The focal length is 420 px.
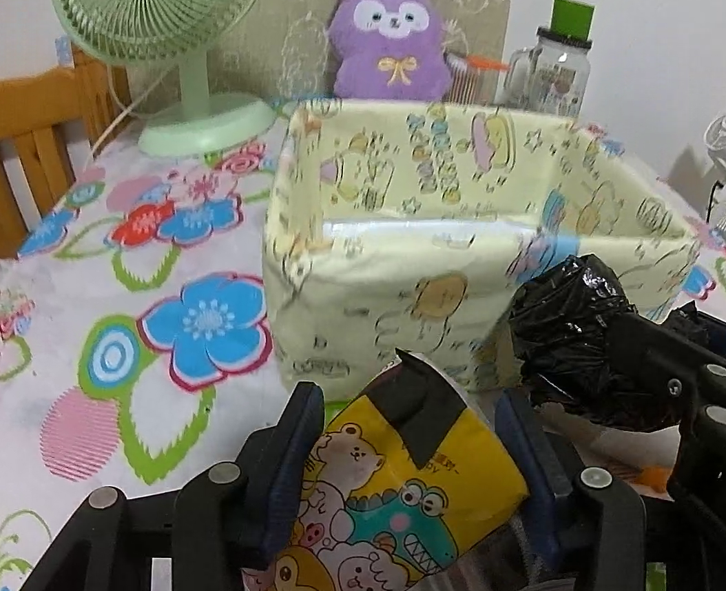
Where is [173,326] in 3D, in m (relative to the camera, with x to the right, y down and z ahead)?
(-0.116, 0.019, 0.240)

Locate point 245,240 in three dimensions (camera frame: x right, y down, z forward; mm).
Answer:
(-88, -40, 306)

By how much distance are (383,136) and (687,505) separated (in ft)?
0.828

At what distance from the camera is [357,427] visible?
10.0 centimetres

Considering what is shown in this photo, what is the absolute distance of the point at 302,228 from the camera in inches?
7.40

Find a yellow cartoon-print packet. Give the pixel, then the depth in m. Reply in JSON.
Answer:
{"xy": [395, 505], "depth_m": 0.088}

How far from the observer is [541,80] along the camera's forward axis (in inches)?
17.40

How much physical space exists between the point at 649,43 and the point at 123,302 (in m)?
0.815

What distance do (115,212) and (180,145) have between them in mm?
119

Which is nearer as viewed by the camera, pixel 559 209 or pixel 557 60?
pixel 559 209

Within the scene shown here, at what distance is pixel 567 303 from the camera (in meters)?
0.130

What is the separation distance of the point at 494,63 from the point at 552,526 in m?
0.526

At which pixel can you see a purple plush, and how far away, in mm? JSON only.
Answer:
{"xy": [389, 40], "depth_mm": 419}

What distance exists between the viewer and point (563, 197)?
267mm

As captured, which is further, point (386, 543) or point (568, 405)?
point (568, 405)

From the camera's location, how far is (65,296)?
0.840ft

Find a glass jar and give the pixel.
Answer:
(553, 72)

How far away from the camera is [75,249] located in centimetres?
29.6

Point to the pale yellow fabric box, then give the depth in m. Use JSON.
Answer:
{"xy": [402, 299], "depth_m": 0.148}

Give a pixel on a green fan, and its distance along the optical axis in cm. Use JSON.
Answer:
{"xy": [169, 3], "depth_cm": 27.5}

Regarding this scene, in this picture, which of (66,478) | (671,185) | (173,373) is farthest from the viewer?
(671,185)

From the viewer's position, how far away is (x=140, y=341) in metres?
0.231
